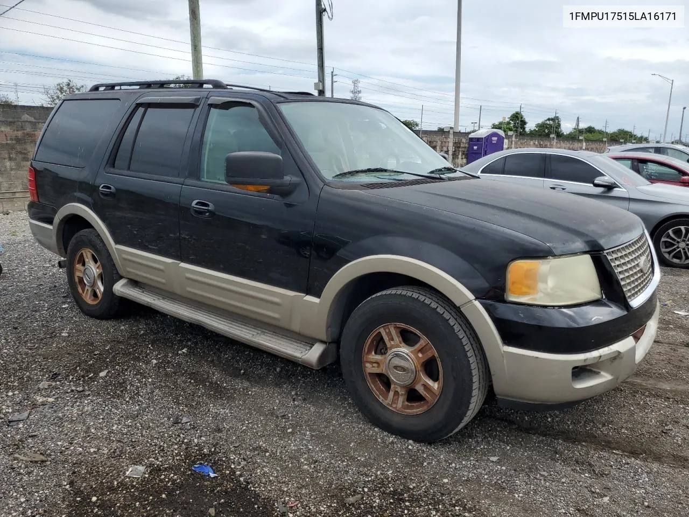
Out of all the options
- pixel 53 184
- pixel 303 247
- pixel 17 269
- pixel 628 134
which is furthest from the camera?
pixel 628 134

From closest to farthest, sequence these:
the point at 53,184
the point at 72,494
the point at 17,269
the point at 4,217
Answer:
the point at 72,494
the point at 53,184
the point at 17,269
the point at 4,217

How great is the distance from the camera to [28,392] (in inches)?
140

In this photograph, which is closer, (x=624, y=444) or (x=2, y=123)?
(x=624, y=444)

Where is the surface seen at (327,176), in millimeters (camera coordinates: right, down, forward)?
(-105, -495, 3289)

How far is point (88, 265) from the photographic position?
476 centimetres

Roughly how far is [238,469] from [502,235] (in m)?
1.75

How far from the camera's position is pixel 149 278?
418 cm

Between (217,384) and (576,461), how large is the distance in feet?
7.38

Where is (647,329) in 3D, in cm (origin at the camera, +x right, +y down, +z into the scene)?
(164, 38, 296)

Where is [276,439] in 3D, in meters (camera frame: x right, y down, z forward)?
(-0.38, 1.01, 3.03)

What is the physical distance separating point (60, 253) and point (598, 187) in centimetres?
663

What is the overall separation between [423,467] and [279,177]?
1762 millimetres

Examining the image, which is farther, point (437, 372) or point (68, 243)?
point (68, 243)

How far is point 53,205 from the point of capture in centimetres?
492

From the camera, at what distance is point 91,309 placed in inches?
190

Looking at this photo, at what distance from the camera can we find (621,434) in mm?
3092

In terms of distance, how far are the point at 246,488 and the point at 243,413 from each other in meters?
0.73

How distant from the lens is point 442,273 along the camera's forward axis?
106 inches

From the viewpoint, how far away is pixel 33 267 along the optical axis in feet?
22.1

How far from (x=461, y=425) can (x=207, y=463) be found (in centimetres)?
132

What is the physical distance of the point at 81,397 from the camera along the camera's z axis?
3.49m
